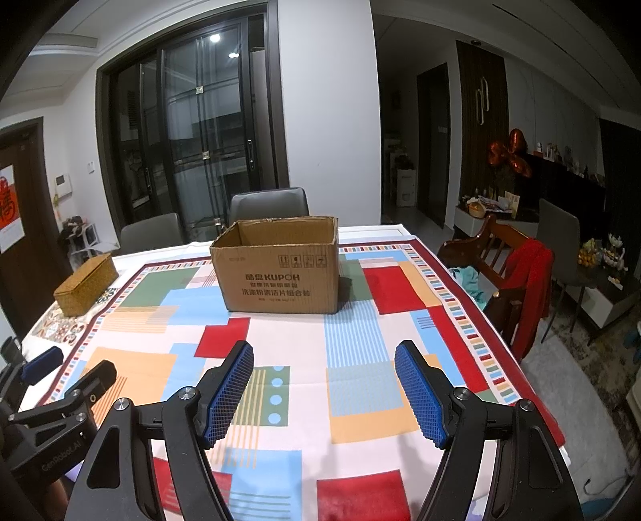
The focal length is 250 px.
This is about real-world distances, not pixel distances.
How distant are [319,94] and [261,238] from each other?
46.64 inches

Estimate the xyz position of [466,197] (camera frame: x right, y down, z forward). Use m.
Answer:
(1.452, -0.797, 2.124)

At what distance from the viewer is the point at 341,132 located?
131.6 cm

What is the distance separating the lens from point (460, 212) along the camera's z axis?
221.0 cm

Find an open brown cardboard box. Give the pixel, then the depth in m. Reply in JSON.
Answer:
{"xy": [281, 277], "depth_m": 0.430}

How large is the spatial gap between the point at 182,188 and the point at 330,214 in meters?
1.119

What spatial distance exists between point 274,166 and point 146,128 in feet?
3.724

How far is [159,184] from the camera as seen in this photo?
4.988ft

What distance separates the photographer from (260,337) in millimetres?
426

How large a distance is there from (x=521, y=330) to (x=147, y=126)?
2.439 m

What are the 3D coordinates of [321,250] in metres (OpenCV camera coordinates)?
(-0.003, -0.041, 0.396)

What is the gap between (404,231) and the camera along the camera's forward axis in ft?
2.709

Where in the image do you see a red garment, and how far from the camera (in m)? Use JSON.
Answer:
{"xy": [531, 289], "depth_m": 0.520}

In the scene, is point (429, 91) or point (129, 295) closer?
point (129, 295)

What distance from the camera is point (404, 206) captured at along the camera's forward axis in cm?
353.2

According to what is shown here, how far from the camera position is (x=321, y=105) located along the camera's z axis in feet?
4.004

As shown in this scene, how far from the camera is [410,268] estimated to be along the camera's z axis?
60.2 cm

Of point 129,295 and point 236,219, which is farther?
point 236,219

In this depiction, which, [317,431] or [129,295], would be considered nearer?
[317,431]

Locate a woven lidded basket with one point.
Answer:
(86, 284)
